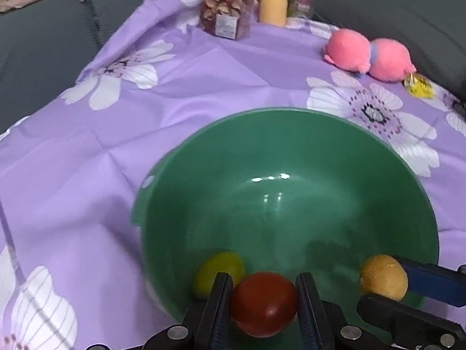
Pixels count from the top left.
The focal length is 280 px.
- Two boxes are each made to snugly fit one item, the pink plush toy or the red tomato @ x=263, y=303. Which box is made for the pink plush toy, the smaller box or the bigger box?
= the bigger box
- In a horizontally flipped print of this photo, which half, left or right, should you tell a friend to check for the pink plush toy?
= left
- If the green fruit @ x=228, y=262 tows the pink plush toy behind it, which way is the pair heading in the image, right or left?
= left
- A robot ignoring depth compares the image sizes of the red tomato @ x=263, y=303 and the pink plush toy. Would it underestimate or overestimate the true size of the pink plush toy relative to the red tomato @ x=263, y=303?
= underestimate
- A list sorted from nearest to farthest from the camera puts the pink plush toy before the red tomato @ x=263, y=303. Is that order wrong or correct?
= wrong
